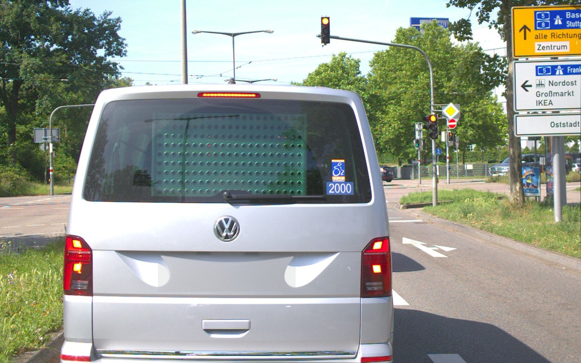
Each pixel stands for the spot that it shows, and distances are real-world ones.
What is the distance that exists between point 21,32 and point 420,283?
67.0 metres

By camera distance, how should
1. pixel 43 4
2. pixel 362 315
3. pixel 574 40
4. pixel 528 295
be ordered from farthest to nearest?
pixel 43 4 > pixel 574 40 > pixel 528 295 > pixel 362 315

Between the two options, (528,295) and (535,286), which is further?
(535,286)

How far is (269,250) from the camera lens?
5651 mm

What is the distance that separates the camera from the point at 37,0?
260 ft

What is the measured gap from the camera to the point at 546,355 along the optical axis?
27.8ft

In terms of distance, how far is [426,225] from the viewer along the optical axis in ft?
87.7

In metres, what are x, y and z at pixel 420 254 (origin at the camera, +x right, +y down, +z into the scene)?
(2.28, 1.31, 17.91)

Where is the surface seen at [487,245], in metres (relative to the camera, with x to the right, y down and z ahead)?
(3.87, 1.31, 20.25)

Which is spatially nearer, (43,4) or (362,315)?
(362,315)

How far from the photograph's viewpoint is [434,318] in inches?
404

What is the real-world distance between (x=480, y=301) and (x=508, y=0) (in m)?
16.7

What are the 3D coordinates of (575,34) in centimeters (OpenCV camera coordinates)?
(643, -320, 2321)

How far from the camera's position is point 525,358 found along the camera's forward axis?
826 centimetres

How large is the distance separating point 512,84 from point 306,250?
2258 cm

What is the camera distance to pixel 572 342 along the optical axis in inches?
358

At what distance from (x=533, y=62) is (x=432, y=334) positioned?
49.9 ft

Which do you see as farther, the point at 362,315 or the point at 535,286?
the point at 535,286

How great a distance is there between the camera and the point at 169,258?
5353mm

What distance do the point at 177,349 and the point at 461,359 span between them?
3400mm

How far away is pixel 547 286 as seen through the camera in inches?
526

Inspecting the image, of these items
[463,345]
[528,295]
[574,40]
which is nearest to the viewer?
[463,345]

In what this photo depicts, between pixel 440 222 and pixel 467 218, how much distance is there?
81.2 inches
